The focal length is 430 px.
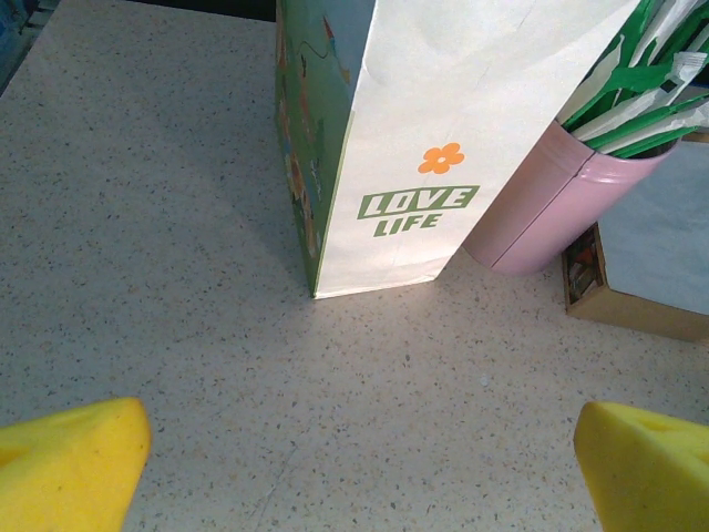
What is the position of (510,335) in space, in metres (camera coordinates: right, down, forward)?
(0.132, 0.059, 0.366)

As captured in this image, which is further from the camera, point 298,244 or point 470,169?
point 298,244

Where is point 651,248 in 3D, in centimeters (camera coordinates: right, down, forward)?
(27.4, -1.5, 39.3)

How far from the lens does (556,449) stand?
1.066 feet

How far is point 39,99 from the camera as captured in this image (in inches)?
16.34

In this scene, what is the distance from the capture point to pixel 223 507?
278 millimetres

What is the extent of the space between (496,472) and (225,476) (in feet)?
0.629

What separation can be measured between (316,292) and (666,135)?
246 millimetres

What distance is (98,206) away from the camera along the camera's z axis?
369 millimetres

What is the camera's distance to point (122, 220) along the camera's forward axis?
36.6 cm

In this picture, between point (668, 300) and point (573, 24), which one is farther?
point (668, 300)

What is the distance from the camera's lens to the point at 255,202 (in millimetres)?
393

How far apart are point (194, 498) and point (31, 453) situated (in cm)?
24.9

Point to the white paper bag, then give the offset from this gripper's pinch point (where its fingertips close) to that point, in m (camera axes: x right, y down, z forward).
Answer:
(443,134), offset (0.042, -0.098, 0.117)

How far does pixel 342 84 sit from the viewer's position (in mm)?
183

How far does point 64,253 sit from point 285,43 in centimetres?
24.0

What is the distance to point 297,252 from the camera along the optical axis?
37.5cm
